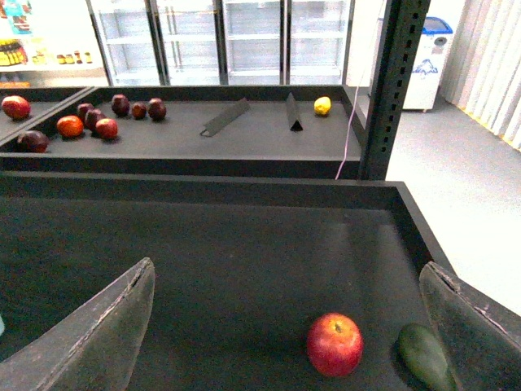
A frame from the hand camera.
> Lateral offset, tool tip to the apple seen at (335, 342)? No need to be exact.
Right 10 cm
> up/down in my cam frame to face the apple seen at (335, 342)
Down
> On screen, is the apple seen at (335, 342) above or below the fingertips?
Below
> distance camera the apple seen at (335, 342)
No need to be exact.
About 45 cm
